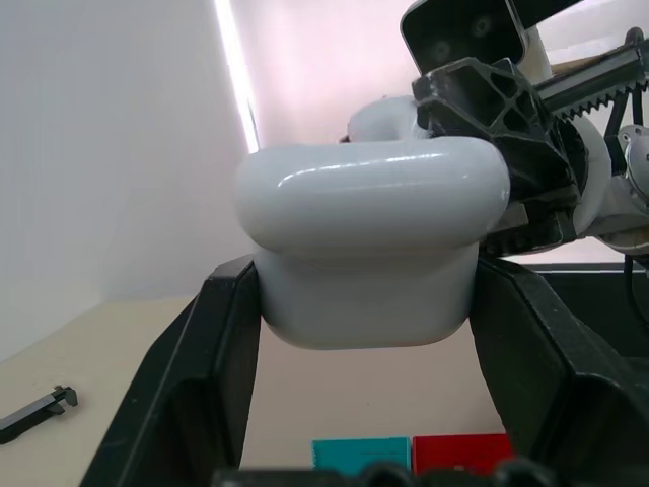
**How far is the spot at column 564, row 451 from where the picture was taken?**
6.5cm

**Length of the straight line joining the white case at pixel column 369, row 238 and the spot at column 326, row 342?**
3.2cm

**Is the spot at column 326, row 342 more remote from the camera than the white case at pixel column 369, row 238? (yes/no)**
yes

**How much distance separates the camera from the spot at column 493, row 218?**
7.0cm

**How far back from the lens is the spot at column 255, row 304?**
8.9cm

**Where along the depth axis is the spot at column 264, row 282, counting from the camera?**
8.9cm

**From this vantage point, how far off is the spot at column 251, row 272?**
8.8cm

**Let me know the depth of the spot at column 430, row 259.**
8.2cm

